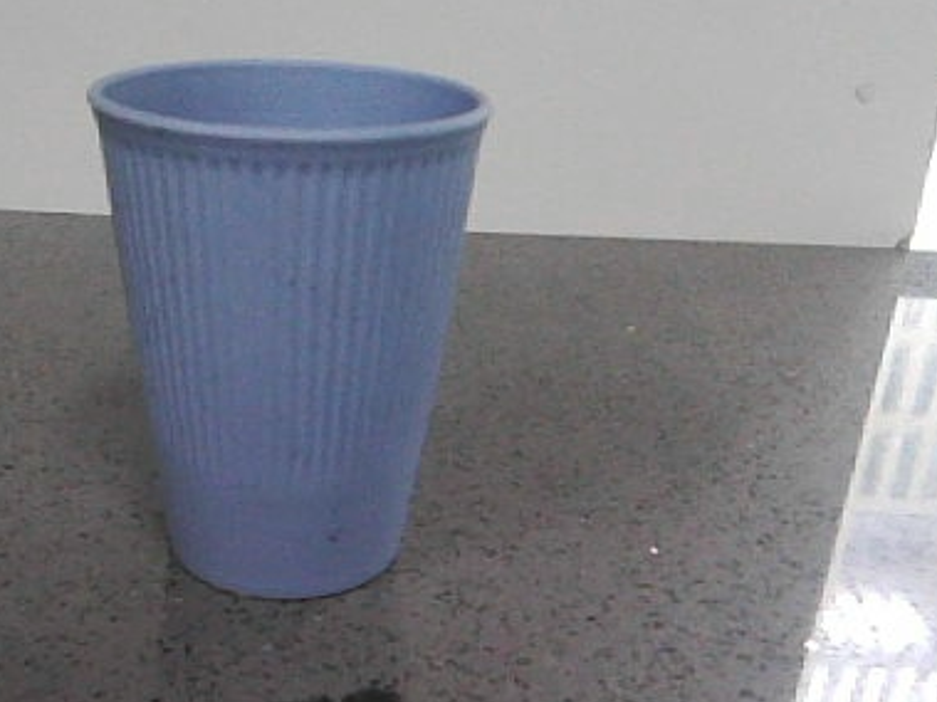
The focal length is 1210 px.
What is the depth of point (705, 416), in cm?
38.0
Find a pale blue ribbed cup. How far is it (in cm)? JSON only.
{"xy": [288, 325], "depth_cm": 23.3}
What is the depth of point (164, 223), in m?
0.23
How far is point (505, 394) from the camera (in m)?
0.39
